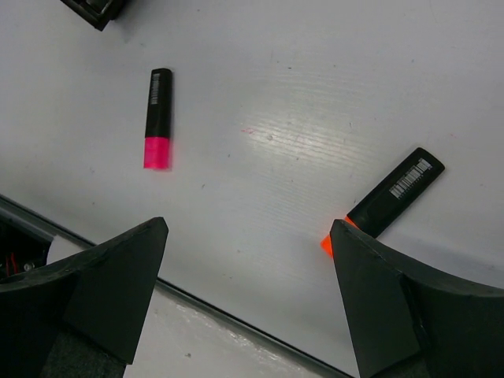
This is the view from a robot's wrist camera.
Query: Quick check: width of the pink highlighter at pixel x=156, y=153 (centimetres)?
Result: 2.5 cm
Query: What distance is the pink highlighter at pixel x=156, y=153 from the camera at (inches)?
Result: 12.4 in
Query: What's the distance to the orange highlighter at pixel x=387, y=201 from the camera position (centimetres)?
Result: 22.5 cm
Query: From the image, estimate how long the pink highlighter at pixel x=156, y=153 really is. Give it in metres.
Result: 0.104 m
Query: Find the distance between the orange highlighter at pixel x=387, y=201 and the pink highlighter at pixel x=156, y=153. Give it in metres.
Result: 0.224 m
